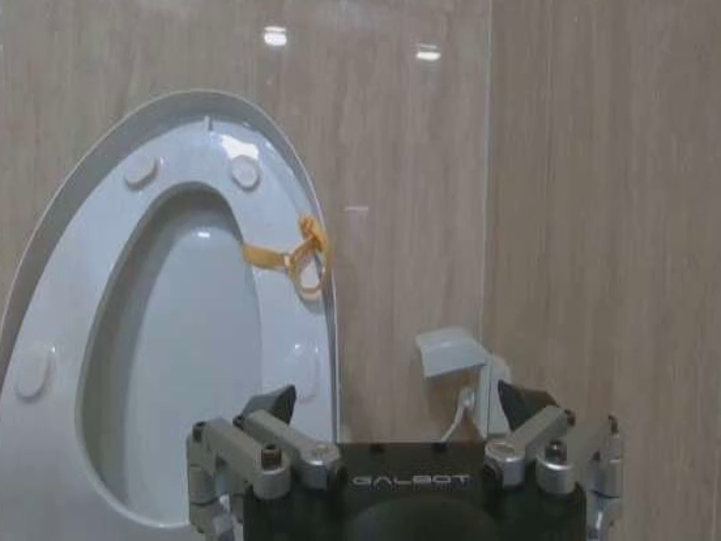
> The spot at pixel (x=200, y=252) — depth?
57.6 cm
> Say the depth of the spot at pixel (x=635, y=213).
39.1 cm
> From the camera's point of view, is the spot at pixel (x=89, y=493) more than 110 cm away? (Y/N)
N
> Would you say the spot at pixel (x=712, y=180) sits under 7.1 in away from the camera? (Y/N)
N
